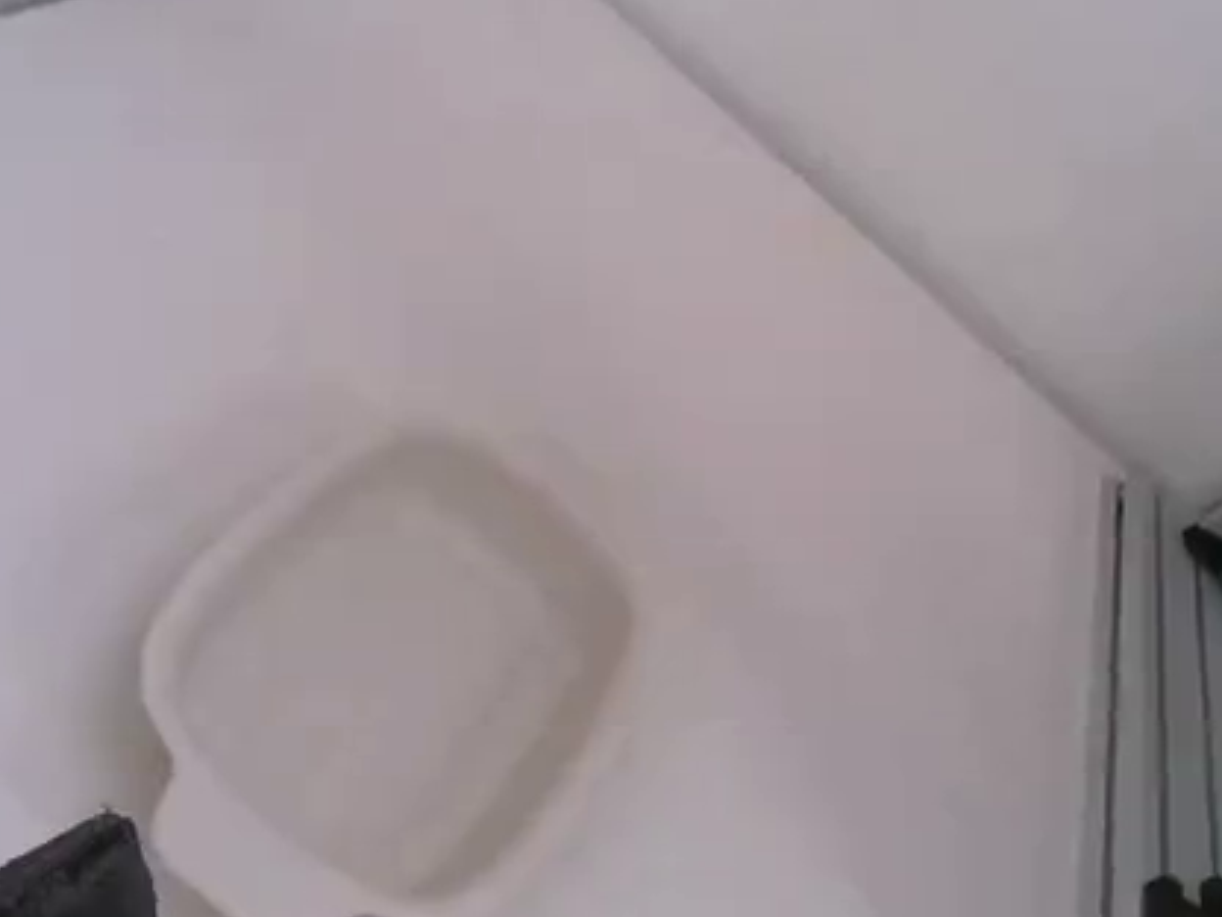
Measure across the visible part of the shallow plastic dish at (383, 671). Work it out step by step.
Actual span ≈ 14.5 cm
Opposite edges: (206, 555), (547, 839)
Span in pixels = √((547 − 206)² + (839 − 555)²) = 444 px
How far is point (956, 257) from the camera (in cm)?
92.3
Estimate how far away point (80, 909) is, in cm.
8.2
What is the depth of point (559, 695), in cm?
46.1
